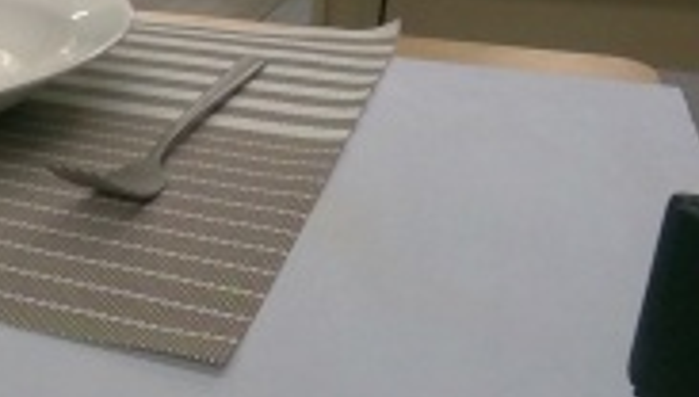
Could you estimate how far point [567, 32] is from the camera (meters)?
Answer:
Around 1.571 meters.
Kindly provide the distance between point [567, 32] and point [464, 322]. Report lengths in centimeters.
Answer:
Around 140.2 centimeters.
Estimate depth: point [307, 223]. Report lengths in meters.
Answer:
Around 0.290 meters.
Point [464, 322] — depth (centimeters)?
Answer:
Around 24.7 centimeters.
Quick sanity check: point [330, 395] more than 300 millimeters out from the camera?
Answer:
No.
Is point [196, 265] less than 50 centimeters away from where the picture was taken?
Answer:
Yes.
